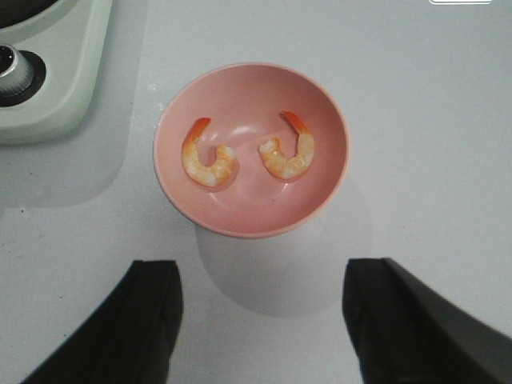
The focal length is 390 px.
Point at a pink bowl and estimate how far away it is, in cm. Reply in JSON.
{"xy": [244, 96], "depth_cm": 31.5}
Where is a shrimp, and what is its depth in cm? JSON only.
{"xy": [214, 175], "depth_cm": 31.0}
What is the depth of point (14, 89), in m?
0.287
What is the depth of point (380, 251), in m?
0.299
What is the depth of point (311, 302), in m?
0.286
